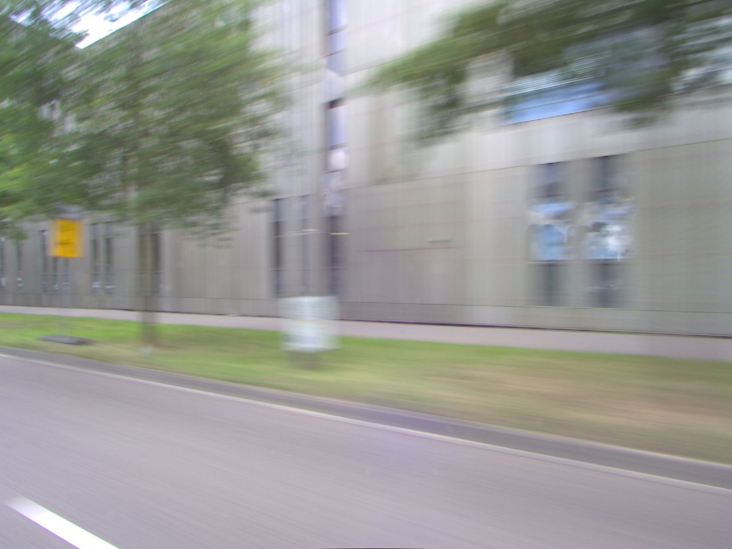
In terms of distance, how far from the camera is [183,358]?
8.17m

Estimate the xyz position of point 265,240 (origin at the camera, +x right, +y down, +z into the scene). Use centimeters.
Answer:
(-388, -126, 1751)

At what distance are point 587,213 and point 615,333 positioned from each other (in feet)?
9.70

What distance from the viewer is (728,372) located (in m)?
6.74

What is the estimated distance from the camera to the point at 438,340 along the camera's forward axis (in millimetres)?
10694

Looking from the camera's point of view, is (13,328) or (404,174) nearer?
(404,174)

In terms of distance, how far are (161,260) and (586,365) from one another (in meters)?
19.8

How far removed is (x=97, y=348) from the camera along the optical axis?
9625 millimetres

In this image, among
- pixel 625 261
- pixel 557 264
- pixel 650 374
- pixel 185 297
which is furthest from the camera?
pixel 185 297

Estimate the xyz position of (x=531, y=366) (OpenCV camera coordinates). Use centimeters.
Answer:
(279, 150, 749)

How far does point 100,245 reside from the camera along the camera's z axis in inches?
942

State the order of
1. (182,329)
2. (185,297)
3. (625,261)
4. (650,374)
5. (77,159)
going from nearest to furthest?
(650,374) → (77,159) → (625,261) → (182,329) → (185,297)

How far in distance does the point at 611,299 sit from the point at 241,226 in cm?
1341

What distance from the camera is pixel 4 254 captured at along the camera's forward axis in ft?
102

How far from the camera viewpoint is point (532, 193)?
12.1 m

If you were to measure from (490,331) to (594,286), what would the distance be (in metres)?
2.80

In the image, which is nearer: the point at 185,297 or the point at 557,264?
the point at 557,264

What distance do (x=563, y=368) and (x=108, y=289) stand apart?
23.5m

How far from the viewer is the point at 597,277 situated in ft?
37.0

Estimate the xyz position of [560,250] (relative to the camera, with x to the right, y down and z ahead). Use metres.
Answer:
(5.20, -0.62, 11.93)

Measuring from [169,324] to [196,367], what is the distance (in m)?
8.42

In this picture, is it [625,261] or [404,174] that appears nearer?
[404,174]

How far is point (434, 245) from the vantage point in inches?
539
